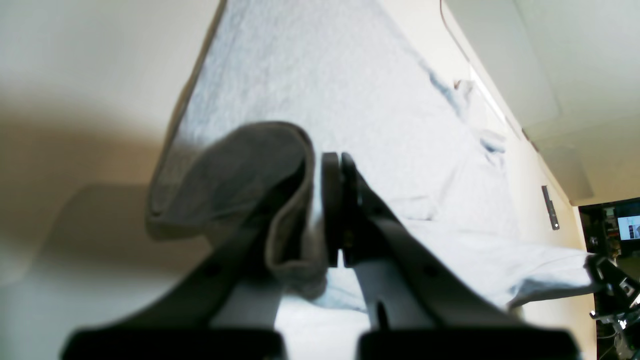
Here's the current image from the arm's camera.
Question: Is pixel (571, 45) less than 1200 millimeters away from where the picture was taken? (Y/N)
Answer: Y

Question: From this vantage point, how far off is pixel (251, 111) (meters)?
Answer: I'd say 0.201 meters.

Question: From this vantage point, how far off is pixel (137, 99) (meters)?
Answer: It's about 0.154 meters away.

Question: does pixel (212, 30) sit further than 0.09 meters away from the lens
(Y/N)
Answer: Y

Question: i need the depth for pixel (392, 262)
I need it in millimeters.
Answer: Its depth is about 71 millimeters.

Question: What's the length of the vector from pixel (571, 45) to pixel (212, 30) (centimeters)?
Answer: Straight line: 77.9 centimeters.

